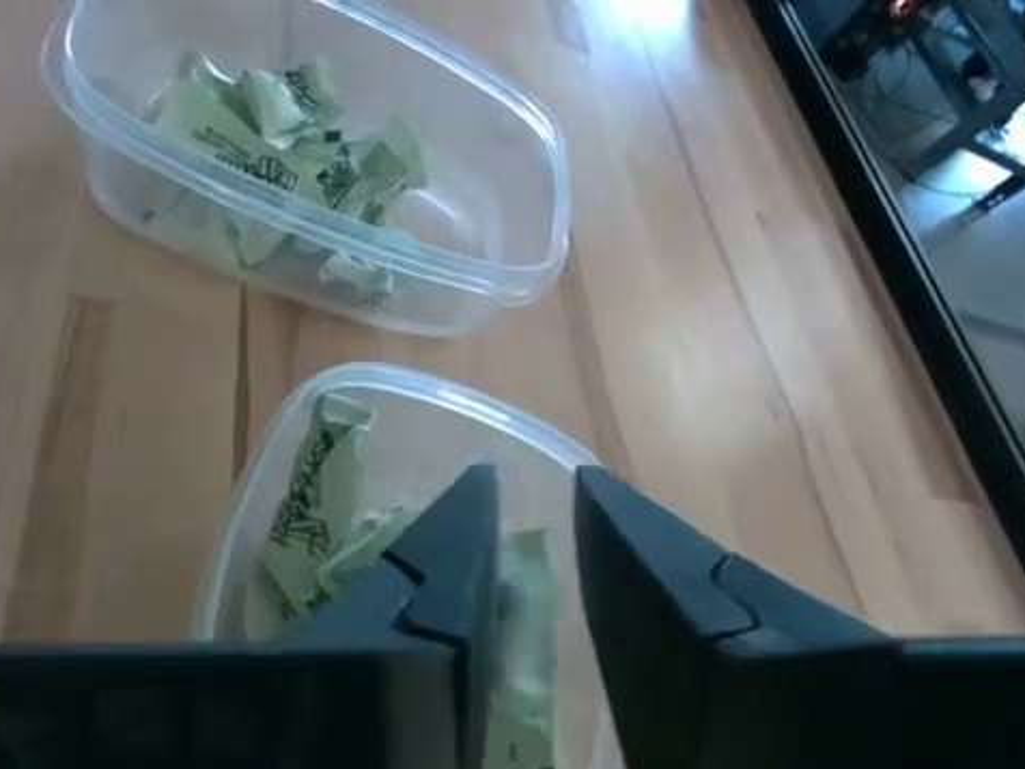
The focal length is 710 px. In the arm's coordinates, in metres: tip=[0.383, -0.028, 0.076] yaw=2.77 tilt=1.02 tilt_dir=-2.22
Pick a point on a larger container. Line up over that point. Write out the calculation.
Larger container: pixel (496, 126)
Going straight down, the gripper lands at: (383, 641)
Error right in the picture ≈ 0.014 m
Error up in the picture ≈ 0.171 m
Picture right, in the arm's axes = (cos(yaw), sin(yaw)) = (cos(2.77), sin(2.77)) = (-0.932, 0.363)
Picture up, in the arm's axes = (-sin(yaw), cos(yaw)) = (-0.363, -0.932)
Move = error right × picture right + error up × picture up = 0.014 × (-0.932, 0.363) + 0.171 × (-0.363, -0.932) = (-0.075, -0.154) m
Target = tip + move = (0.383, -0.028) + (-0.075, -0.154) = (0.308, -0.182) m
Distance to move = √((-0.075)² + (-0.154)²) = 0.171 m
Lined up to begin with (within 0.02 m)? 0.171 ≥ 0.02, so no
